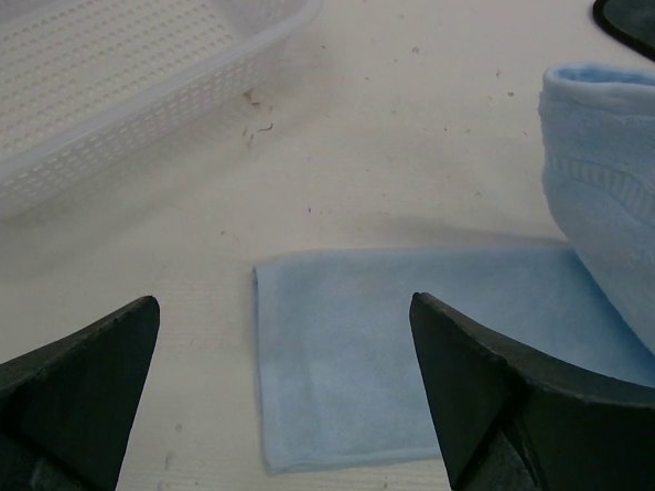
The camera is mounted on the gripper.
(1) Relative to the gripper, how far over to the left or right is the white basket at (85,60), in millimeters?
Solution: left: 205 millimeters
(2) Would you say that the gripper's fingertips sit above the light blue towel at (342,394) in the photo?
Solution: yes
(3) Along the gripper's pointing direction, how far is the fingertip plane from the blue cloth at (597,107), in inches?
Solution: 4.3 inches
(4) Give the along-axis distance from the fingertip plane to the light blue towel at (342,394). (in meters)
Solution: 0.044 meters
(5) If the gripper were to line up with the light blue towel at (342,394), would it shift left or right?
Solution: right
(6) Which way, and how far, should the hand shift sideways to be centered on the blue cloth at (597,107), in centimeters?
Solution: right: 15.6 centimeters
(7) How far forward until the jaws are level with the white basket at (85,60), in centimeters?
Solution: 31.6 centimeters
